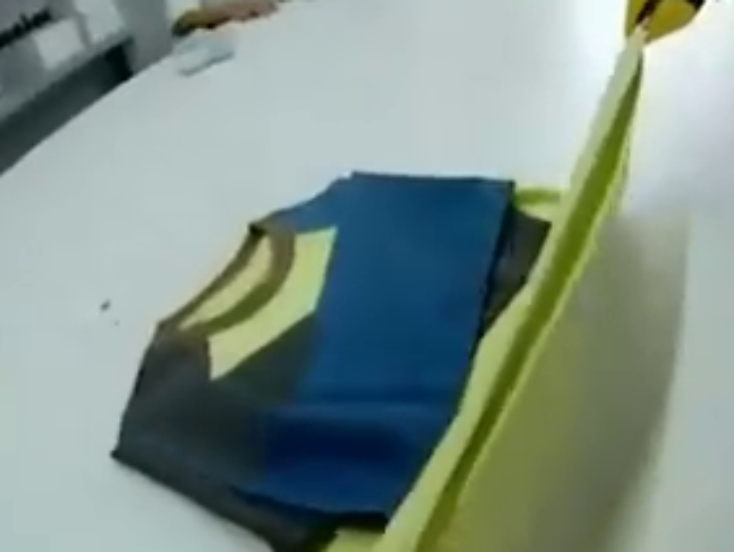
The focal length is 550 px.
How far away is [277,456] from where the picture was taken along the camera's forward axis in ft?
0.95

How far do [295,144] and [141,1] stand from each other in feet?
5.85

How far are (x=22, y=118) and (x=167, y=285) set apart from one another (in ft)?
7.80

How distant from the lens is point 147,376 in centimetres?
36.4

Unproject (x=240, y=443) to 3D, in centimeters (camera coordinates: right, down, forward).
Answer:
(-7.4, 9.6, 30.3)

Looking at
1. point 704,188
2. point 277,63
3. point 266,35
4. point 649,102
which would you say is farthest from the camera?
point 266,35

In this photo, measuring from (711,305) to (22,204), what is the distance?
0.83 m

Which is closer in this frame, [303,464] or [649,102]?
[303,464]

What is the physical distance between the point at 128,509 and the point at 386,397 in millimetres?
172

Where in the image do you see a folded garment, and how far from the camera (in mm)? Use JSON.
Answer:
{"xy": [347, 363], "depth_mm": 337}

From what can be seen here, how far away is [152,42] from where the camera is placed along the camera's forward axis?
1964 millimetres

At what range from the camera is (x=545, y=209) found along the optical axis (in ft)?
1.39

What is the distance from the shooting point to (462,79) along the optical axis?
0.66 meters

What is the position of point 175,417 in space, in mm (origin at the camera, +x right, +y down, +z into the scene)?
(-123, 88, 330)

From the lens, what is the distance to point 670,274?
0.34 meters

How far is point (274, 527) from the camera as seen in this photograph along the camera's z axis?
253mm

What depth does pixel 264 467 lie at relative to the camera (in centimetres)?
28.6

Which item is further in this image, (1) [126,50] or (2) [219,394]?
(1) [126,50]

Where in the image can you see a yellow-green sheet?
[555, 261]
